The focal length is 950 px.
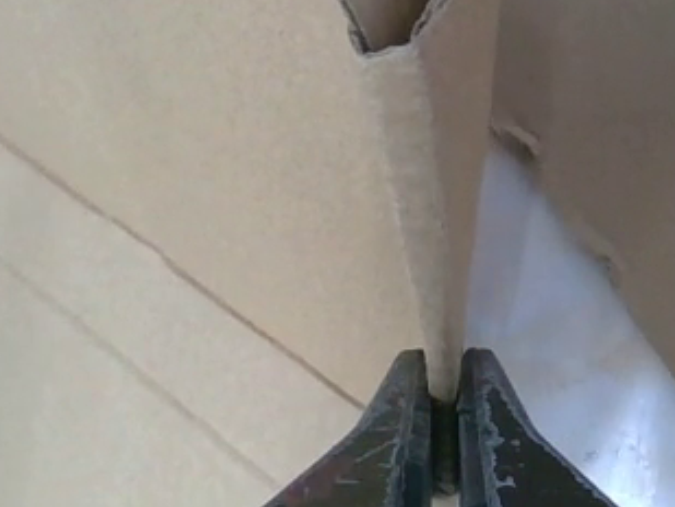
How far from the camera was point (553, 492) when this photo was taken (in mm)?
87

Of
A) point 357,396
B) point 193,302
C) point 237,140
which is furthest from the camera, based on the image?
point 193,302

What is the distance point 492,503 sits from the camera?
0.086m

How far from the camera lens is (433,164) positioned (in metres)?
0.126

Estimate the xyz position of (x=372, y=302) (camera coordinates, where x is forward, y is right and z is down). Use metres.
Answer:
(0.173, 0.007, 0.009)

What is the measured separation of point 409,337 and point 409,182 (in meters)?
0.050

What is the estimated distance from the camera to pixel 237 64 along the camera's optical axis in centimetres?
15.1

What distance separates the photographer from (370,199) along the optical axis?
14.9 cm

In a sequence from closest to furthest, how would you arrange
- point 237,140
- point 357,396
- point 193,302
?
point 237,140 < point 357,396 < point 193,302

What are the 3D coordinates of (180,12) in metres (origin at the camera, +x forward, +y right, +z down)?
(0.153, -0.024, -0.038)

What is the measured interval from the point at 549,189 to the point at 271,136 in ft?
0.272

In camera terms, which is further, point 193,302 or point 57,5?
point 193,302

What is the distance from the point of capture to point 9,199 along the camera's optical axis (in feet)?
0.864

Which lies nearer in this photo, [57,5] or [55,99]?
[57,5]

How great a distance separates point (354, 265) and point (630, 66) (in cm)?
8.5

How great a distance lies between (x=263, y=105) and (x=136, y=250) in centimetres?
9.4

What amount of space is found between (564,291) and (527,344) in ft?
0.051

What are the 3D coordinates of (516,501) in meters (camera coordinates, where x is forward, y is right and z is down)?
(0.086, 0.017, 0.023)

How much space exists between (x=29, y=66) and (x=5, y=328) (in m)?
0.084

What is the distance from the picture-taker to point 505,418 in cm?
11.0

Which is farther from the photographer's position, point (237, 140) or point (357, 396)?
point (357, 396)

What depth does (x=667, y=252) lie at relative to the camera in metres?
0.201

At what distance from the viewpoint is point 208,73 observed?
0.159 m
